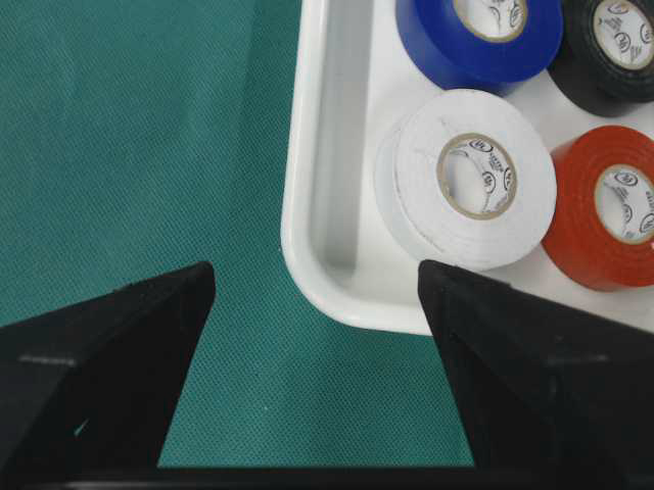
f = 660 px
From the camera's point of view, is the point at 288,23 or the point at 561,378 farther away?
The farther one is the point at 288,23.
Estimate how far from the lens the point at 24,203 is.
Roughly 9.2 inches from the viewpoint.
How far into the scene is the point at 444,282, counting from the camera?
5.4 inches, roughly.
At what distance from the camera does the point at 249,218 appear?
It's 10.2 inches away.
Please tell me the depth of the point at 184,107 as seen from the camera.
It's about 10.3 inches away.
Taking depth into account, what's the distance between the point at 288,23 and the point at 24,203?
I'd say 5.1 inches.
